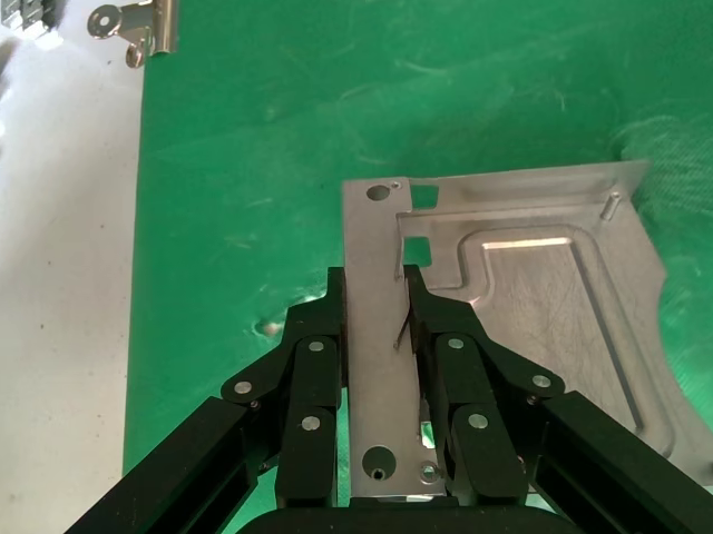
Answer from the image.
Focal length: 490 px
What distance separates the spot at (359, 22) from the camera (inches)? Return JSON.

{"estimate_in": 9.9}

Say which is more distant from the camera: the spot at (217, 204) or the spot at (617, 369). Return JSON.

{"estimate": "spot at (217, 204)"}

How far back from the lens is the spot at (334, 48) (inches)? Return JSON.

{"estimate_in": 9.9}

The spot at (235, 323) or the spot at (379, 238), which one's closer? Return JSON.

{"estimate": "spot at (379, 238)"}

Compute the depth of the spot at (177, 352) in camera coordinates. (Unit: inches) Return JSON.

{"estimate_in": 9.0}

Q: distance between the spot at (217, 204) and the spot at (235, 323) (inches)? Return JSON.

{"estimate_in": 2.5}

